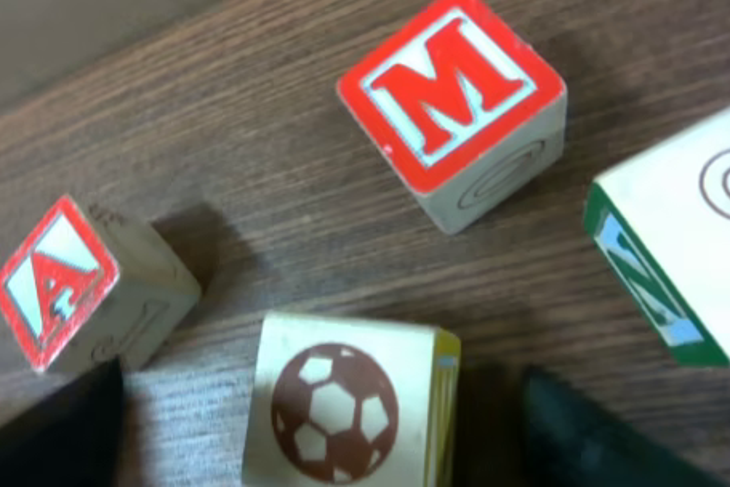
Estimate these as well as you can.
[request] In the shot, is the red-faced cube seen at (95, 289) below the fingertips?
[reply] No.
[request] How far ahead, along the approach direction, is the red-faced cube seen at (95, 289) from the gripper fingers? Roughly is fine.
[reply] It's 2 centimetres.
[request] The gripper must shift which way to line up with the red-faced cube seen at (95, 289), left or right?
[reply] I'd say left.
